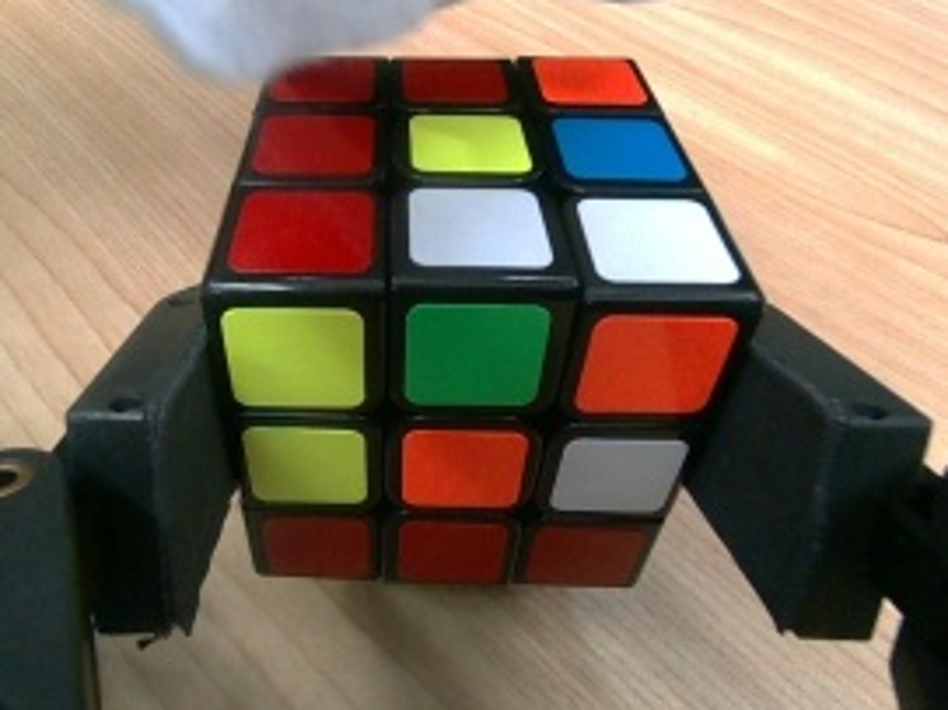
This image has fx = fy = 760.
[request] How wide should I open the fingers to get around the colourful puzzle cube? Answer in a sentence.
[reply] The physical width of the colourful puzzle cube comes out to 5.3cm.
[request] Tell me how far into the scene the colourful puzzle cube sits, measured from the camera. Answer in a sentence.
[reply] In this image, the depth of the colourful puzzle cube is roughly 7.4cm.
